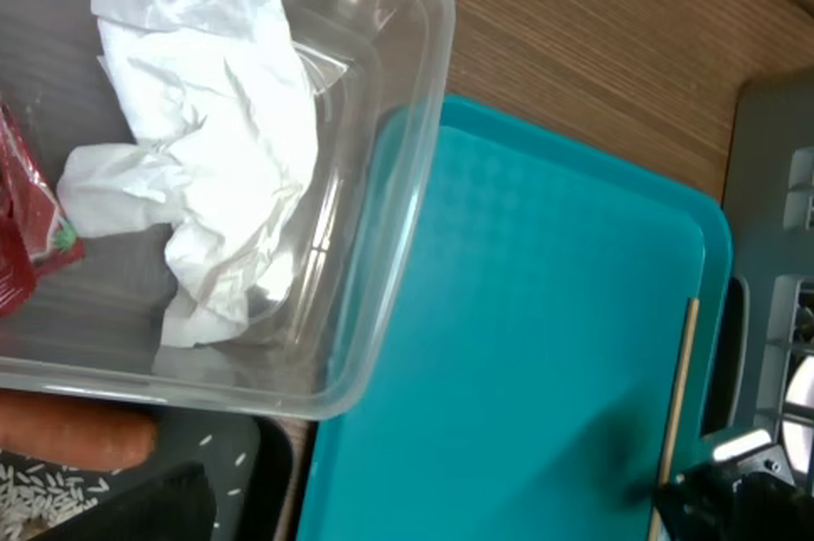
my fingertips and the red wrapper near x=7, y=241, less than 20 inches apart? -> Yes.
